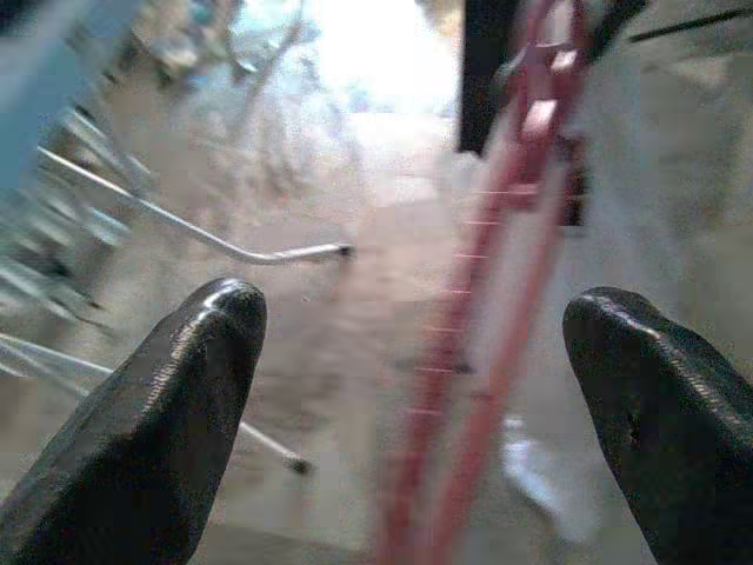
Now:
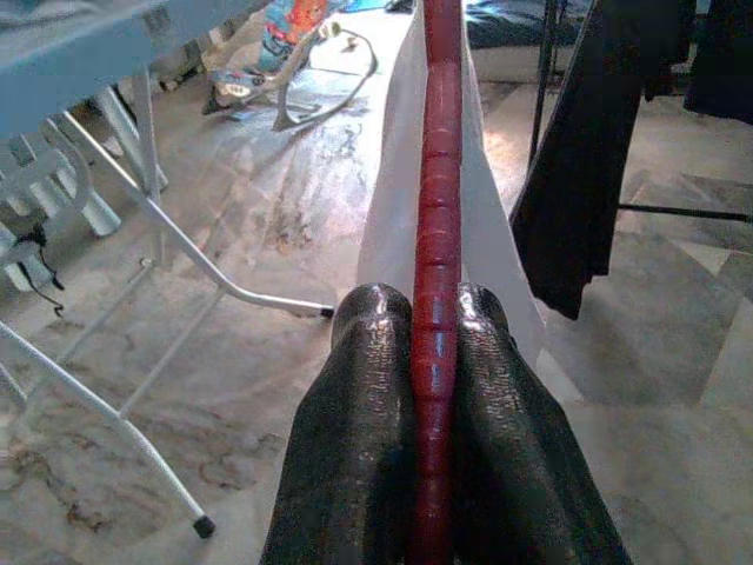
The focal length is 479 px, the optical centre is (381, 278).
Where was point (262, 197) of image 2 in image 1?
[247, 157]
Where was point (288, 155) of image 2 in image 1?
[256, 107]
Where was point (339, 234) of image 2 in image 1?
[331, 171]
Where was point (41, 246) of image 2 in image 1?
[65, 276]
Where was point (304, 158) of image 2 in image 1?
[272, 104]
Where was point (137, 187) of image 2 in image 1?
[124, 193]
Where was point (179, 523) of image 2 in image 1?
[276, 469]
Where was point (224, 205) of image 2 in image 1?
[214, 178]
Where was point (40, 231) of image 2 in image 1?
[58, 262]
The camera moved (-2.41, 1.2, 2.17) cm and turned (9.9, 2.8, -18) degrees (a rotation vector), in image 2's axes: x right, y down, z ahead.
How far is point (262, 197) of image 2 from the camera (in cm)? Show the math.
Same point in image 1: (247, 157)
Lens distortion: small
With the camera's turn undone = (247, 157) rotated by (-9.9, -2.8, 18) degrees = (257, 202)
Shift in x = 257 - 262 = -5 px, too small to triangulate
Estimated depth: about 145.0 cm
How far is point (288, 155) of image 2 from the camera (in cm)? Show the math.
Same point in image 1: (256, 107)
Lens distortion: small
With the camera's turn undone = (256, 107) rotated by (-9.9, -2.8, 18) degrees = (282, 161)
Shift in x = 282 - 288 = -6 px, too small to triangulate
Estimated depth: about 161.2 cm
